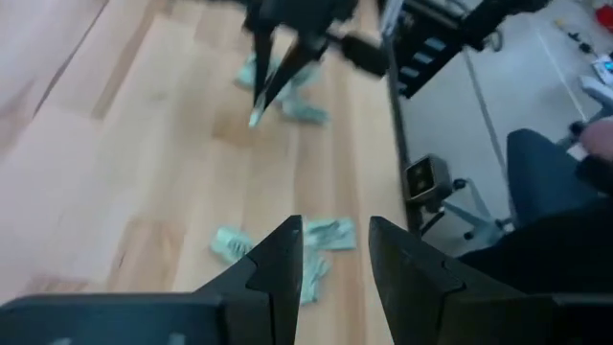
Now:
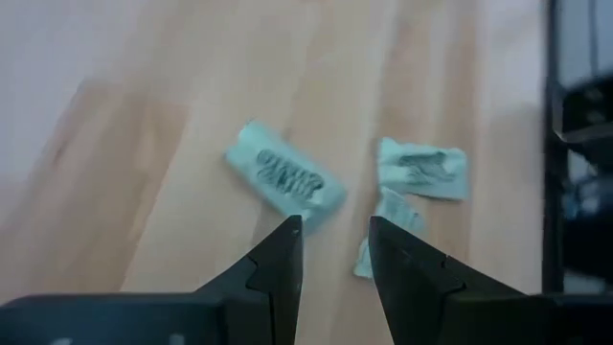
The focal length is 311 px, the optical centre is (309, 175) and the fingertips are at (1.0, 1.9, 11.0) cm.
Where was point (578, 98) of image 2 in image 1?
[412, 175]
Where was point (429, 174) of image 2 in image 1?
[330, 236]
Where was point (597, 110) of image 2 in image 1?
[422, 181]
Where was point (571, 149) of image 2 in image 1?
[419, 205]
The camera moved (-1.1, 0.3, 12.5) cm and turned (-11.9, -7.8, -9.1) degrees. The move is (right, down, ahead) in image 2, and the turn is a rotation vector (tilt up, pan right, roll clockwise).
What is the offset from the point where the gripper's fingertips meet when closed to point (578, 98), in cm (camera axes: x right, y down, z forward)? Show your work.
Same point in image 1: (412, 175)
Lens distortion: small
With the camera's turn undone = (412, 175) rotated by (11.9, 7.8, 9.1) degrees = (468, 129)
Disparity in x = 468 - 578 = -110 px
Pixels from centre = 468 - 309 = 159 px
Depth = (focal length * move right - pixels from centre * move ahead) / disparity = (311 * (-1.1) - 159 * 12.5) / (-110) = (-342.1 - 1987.5) / (-110) = -2329.6 / (-110) = 21.2 cm
Right of the camera: about 18.6 cm
Down from the camera: about -5.3 cm
Offset = (right, down, depth) - fingertips = (18.6, -5.3, 21.2) - (1.0, 1.9, 11.0) = (17.6, -7.2, 10.2) cm
Between the fingers? no
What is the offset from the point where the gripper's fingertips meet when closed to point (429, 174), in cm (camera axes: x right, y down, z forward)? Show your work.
Same point in image 1: (330, 236)
Lens distortion: small
With the camera's turn undone = (330, 236) rotated by (11.9, 7.8, 9.1) degrees = (367, 177)
Disparity in x = 367 - 429 = -62 px
Pixels from centre = 367 - 309 = 58 px
Depth = (focal length * move right - pixels from centre * move ahead) / disparity = (311 * (-1.1) - 58 * 12.5) / (-62) = (-342.1 - 725) / (-62) = -1067.1 / (-62) = 17.2 cm
Right of the camera = (x - centre x) * depth / focal length = (429 - 309) * 17.2 / 311 = 6.6 cm
Down from the camera = (y - centre y) * depth / focal length = (174 - 175) * 17.2 / 311 = -0.1 cm
Offset = (right, down, depth) - fingertips = (6.6, -0.1, 17.2) - (1.0, 1.9, 11.0) = (5.6, -2.0, 6.2) cm
Between the fingers? no
